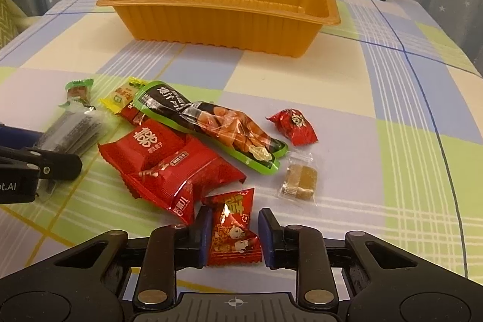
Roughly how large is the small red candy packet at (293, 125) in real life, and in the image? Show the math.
Real size ≈ 3.5 cm
Edges: (279, 111), (311, 143)
Size in the image = √((311 − 279)² + (143 − 111)²) = 45 px
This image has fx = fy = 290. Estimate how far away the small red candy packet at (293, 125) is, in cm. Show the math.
Depth = focal length × real size / size in the image = 290 × 3.5 / 45 = 22.6 cm
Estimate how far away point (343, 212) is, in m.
0.180
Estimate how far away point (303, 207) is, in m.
0.183
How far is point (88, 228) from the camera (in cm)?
16.5
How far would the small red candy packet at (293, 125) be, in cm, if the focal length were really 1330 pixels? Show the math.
Depth = focal length × real size / size in the image = 1330 × 3.5 / 45 = 103.4 cm
